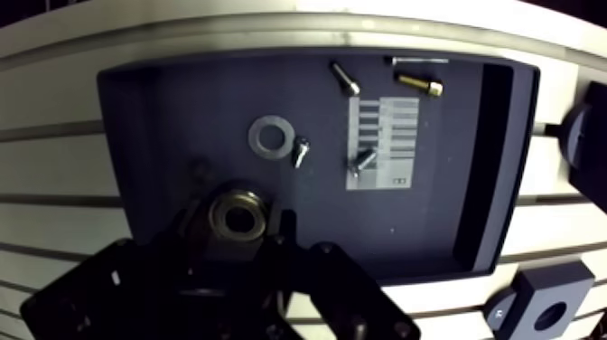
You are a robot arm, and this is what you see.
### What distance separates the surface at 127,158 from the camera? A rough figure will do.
About 6 in

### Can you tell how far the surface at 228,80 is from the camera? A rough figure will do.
About 6 in

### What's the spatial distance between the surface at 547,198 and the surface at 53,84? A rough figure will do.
About 13 in

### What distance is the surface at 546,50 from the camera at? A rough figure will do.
About 6 in

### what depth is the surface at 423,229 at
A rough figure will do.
About 8 in

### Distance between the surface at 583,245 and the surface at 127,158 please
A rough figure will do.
About 14 in

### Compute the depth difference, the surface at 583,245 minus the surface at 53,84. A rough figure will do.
About 2 in

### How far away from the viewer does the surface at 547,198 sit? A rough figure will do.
About 8 in

